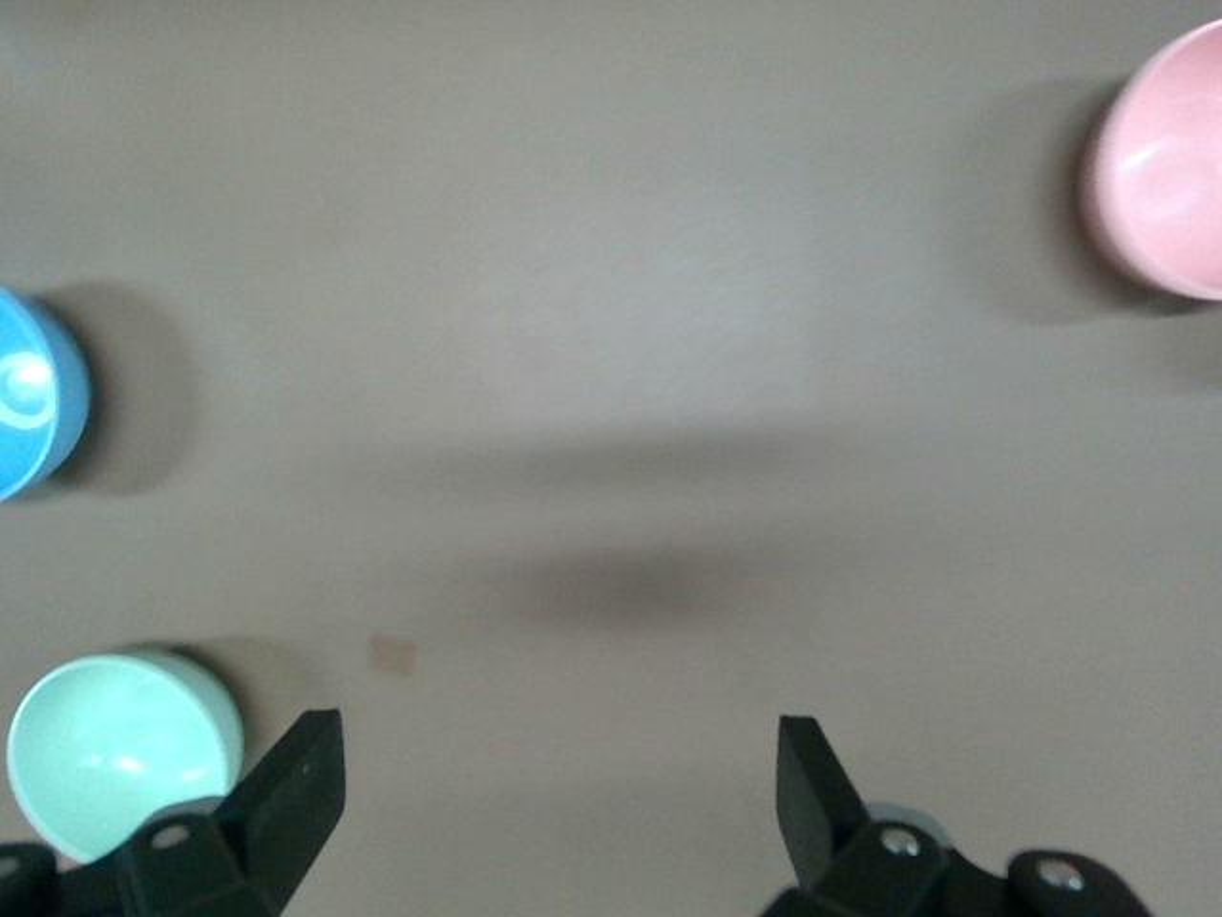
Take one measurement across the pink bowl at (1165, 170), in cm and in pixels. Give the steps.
True span ≈ 10.9 cm
Edges: (1151, 60), (1151, 285)
Span in the image = 285 - 60 = 225 px
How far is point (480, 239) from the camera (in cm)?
43.9
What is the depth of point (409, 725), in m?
0.479
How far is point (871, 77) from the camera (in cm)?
41.5
